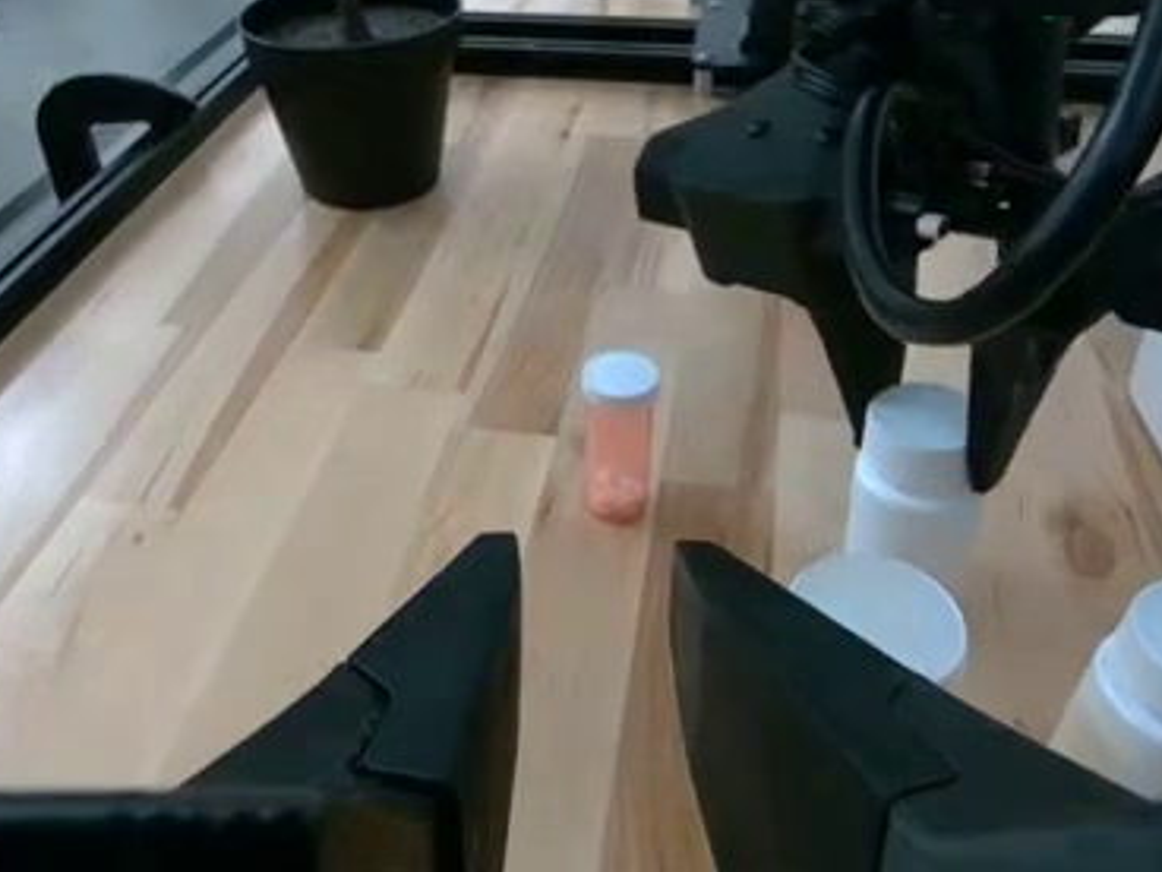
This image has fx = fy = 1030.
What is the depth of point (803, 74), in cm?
25.7
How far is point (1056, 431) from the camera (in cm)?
40.8
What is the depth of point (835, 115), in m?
0.247
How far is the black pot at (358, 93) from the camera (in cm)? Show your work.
Physical size ~ 9.3 cm
Edge pixels: (269, 91), (446, 91)
Apparent size = 446 - 269 = 177 px
Distance = focal length * physical size / apparent size = 1030 * 9.3 / 177 = 54.1 cm
